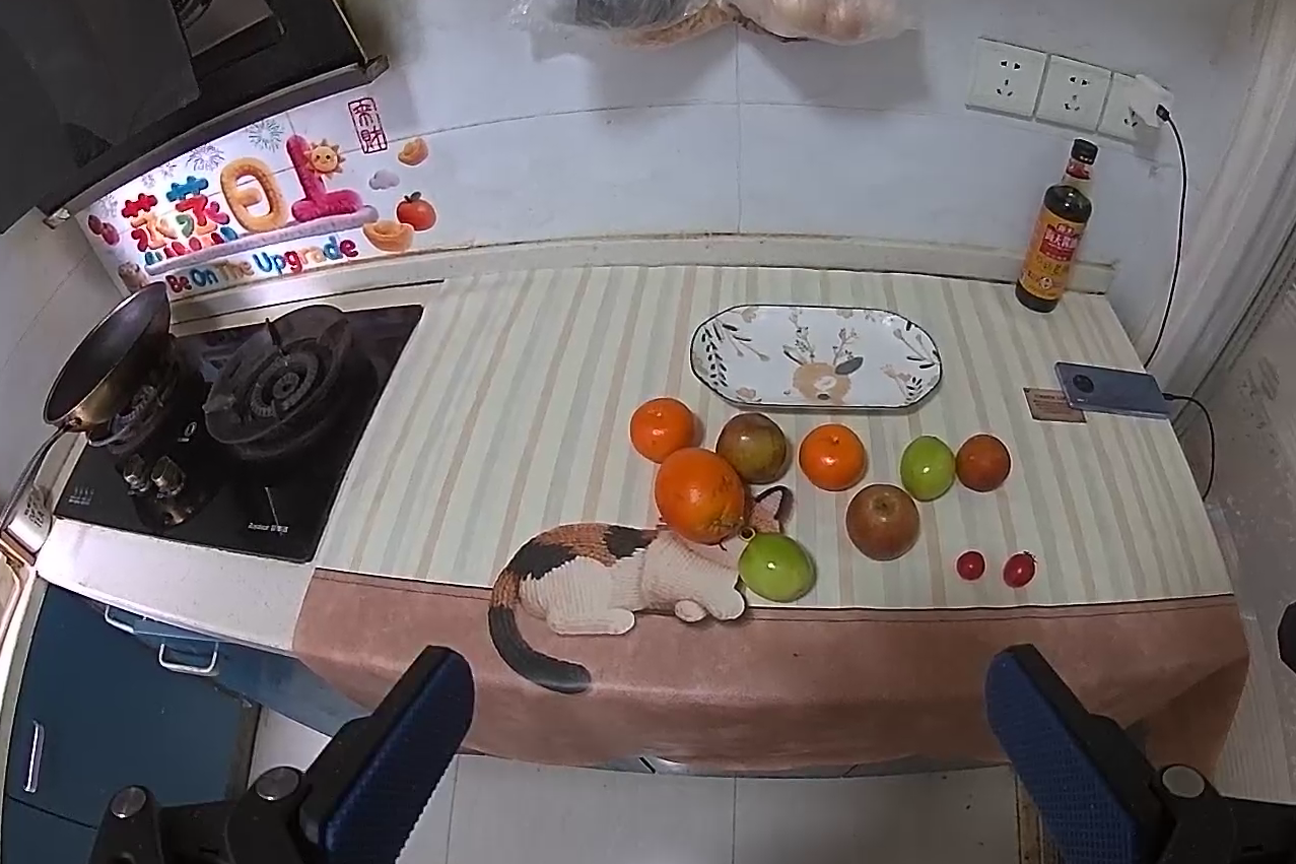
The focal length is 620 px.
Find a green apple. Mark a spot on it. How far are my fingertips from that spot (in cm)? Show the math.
Where the fingertips would meet: at (727, 628), depth ≈ 13.1 cm
Green apple: at (929, 461), depth ≈ 55.6 cm
Ahead = object depth − fingertip depth = 55.6 − 13.1 = 42.5 cm
Right of the fingertips ≈ 18.6 cm
Down from the fingertips ≈ -3.9 cm
Distance = √(ahead² + right² + down²) = √(42.5² + 18.6² + (-3.9)²) = 46.6 cm
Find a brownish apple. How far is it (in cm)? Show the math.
Pixel: (884, 521)
Edges: (882, 483), (882, 559)
Size in pixels = 559 − 483 = 76 px
Real size ≈ 6.8 cm
Depth = focal length × real size / size in pixels = 620 × 6.8 / 76 = 55.5 cm
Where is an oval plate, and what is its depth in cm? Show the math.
Pixel: (765, 356)
Edges: (690, 355), (940, 359)
Size in pixels = √((940 − 690)² + (359 − 355)²) = 250 px
Real size ≈ 27.9 cm
Depth = focal length × real size / size in pixels = 620 × 27.9 / 250 = 69.2 cm
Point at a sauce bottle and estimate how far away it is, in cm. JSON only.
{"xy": [1059, 227], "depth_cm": 64.5}
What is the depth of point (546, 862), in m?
1.007
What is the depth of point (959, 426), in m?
0.636
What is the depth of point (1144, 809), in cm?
6.1
